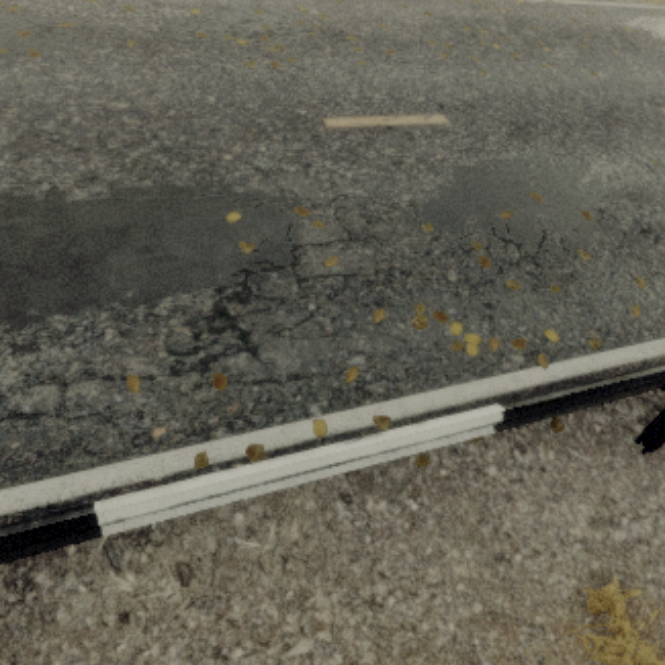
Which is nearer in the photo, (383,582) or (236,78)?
(383,582)

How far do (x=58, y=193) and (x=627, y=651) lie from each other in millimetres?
5707

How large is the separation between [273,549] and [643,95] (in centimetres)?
824

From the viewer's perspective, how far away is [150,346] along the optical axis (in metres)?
5.26

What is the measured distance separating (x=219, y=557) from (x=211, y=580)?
0.47ft

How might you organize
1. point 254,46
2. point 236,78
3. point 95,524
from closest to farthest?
point 95,524, point 236,78, point 254,46

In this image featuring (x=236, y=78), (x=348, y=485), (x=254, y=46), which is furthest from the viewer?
(x=254, y=46)

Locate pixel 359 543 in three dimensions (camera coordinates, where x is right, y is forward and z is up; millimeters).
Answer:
(218, 4674, -1465)

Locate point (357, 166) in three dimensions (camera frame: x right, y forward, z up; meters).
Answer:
(0.30, 6.91, 1.77)

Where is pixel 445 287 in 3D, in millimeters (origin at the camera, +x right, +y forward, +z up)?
(1080, 6030, 429)

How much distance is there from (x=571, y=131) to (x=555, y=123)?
0.78 feet

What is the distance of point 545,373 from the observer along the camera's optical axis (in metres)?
5.61

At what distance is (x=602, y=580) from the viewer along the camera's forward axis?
466 cm

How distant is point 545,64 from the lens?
905 cm

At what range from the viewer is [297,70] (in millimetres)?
7959

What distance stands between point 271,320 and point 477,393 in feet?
5.99

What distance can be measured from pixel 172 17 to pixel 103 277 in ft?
14.8

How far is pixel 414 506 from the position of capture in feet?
16.0

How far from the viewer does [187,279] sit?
18.7 ft

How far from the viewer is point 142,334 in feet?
17.4

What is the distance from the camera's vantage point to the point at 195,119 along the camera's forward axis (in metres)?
7.03

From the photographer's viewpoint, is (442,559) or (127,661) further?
(442,559)

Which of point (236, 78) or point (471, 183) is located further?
point (236, 78)
